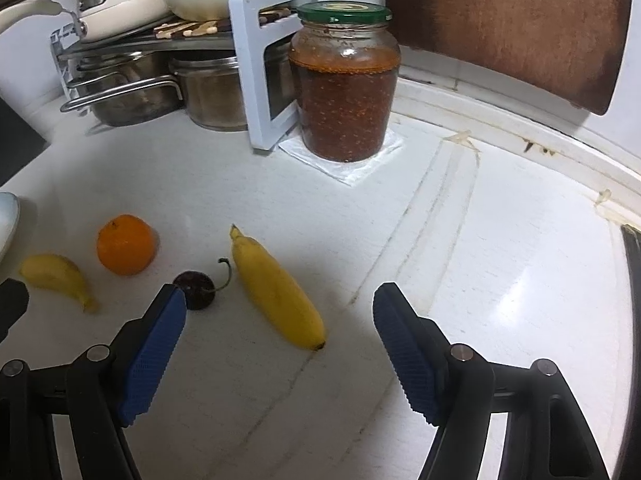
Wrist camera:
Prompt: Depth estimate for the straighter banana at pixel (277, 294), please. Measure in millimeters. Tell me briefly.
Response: Depth: 183mm.

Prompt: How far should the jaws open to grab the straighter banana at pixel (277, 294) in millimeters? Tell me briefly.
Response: 29mm, roughly.

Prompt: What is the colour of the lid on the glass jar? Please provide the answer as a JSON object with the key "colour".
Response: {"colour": "green"}

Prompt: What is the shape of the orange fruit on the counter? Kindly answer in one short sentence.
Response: The orange fruit is round.

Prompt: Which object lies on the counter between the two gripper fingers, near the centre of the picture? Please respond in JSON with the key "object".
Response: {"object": "banana"}

